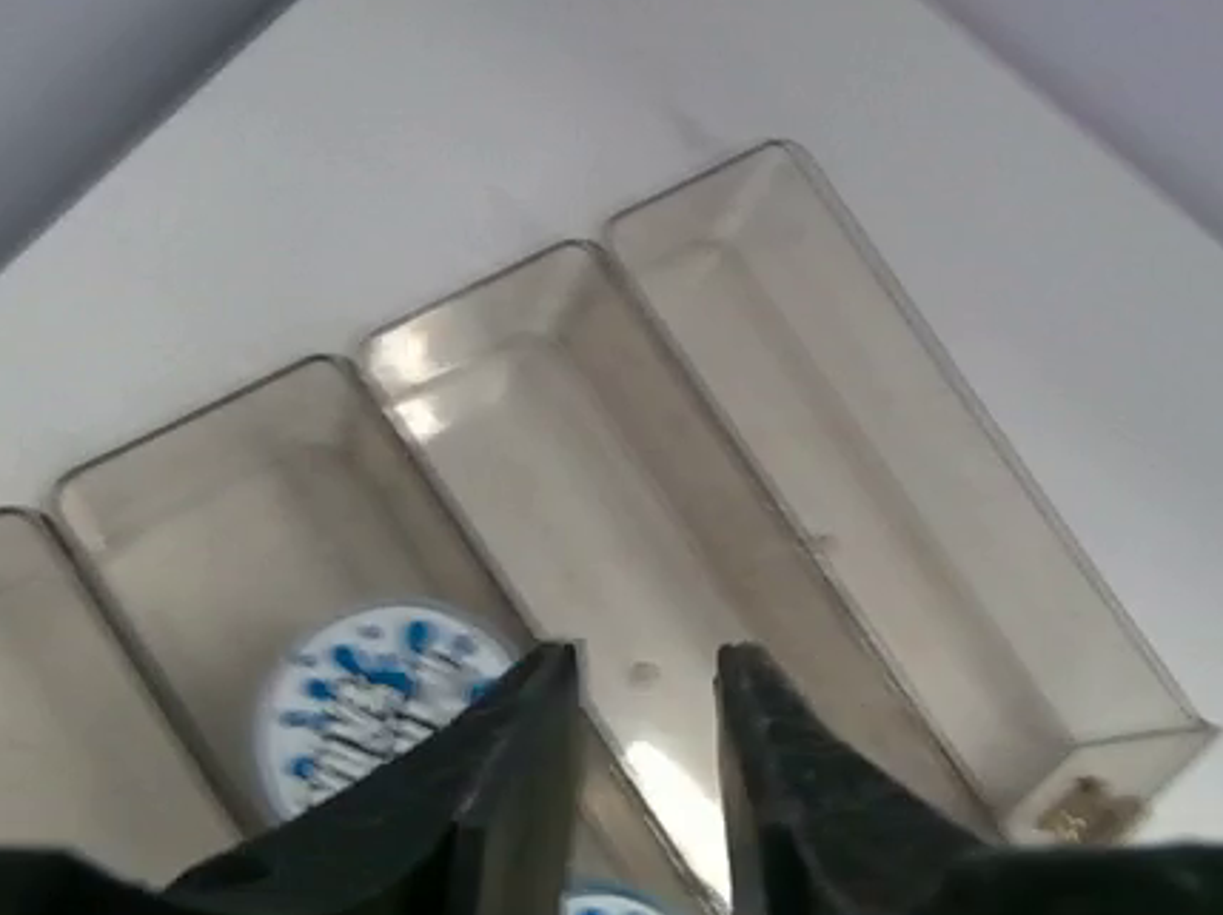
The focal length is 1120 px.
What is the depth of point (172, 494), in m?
0.307
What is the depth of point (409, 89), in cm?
37.6
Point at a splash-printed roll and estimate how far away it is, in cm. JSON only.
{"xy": [397, 668], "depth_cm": 25.2}
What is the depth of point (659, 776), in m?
0.341
